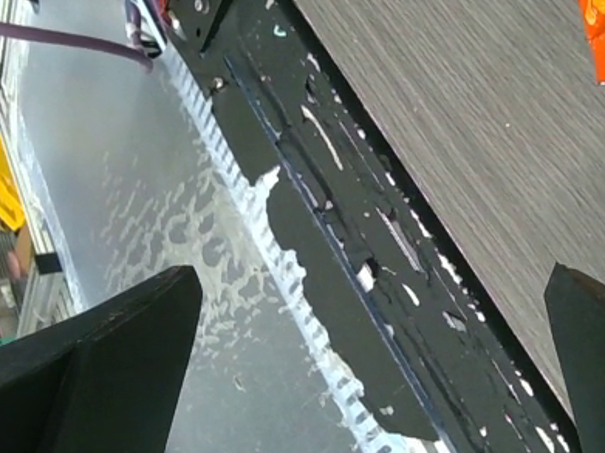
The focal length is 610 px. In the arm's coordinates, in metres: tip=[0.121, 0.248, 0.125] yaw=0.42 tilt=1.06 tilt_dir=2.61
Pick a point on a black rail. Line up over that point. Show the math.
Black rail: at (358, 291)
Going straight down, the gripper lands at: (594, 234)
Gap right in the image ≈ -0.136 m
Gap up in the image ≈ -0.044 m
Image right, in the arm's axes = (cos(yaw), sin(yaw)) = (cos(0.42), sin(0.42)) = (0.913, 0.408)
Image up, in the arm's axes = (-sin(yaw), cos(yaw)) = (-0.408, 0.913)
Move = gap right × image right + gap up × image up = -0.136 × (0.913, 0.408) + (-0.044) × (-0.408, 0.913) = (-0.106, -0.096) m
New position = tip + move = (0.121, 0.248) + (-0.106, -0.096) = (0.015, 0.152) m
Length of the move = √((-0.106)² + (-0.096)²) = 0.143 m
Lined up already (within 0.02 m)? 0.143 ≥ 0.02, so no
